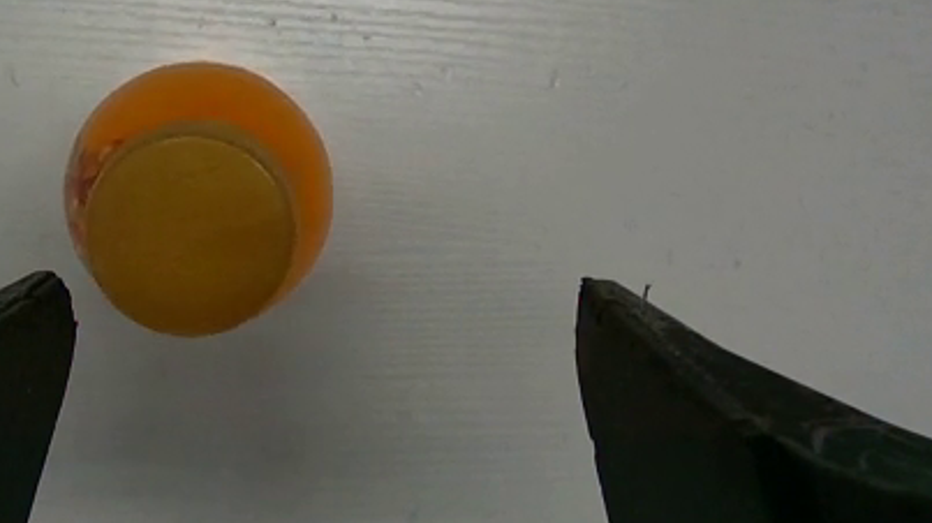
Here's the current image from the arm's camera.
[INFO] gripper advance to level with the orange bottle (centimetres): 2.3
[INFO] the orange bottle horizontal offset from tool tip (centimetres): left 2.2
